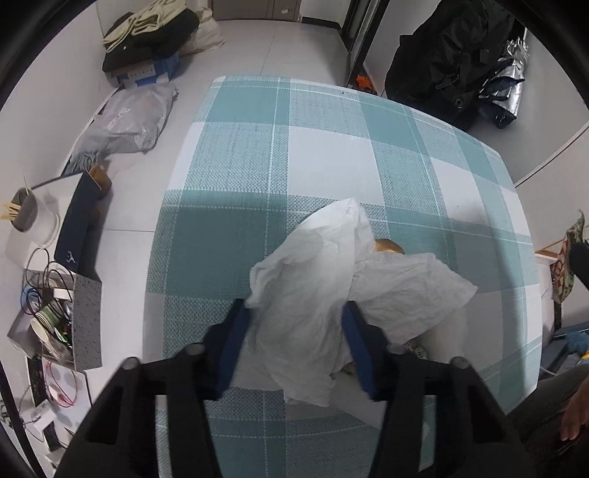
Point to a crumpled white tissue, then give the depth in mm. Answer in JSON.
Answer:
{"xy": [313, 294], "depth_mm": 117}

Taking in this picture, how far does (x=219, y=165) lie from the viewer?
14.8cm

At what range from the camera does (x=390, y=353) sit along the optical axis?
72 millimetres

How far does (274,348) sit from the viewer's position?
11.2 cm

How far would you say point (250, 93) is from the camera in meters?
0.18

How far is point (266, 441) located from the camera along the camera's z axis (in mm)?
99

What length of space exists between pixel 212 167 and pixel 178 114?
2.708 feet

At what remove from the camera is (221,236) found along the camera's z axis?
0.13 meters

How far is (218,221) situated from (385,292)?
0.11 metres

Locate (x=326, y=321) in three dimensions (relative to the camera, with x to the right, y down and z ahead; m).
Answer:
(0.017, 0.037, 0.114)

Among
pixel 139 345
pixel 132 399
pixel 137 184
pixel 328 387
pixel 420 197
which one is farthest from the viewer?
pixel 137 184

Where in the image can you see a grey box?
[87,324]

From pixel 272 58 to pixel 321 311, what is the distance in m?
1.38

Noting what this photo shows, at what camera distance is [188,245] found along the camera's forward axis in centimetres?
12.8

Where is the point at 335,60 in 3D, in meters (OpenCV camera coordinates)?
(0.260, -1.171, 1.008)

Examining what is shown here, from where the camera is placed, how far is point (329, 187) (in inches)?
6.16

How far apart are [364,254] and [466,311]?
118mm

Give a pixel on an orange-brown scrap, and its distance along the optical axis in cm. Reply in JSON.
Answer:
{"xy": [388, 246], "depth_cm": 13.7}

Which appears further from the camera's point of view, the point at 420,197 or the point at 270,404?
the point at 420,197

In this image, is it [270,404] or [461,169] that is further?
[461,169]
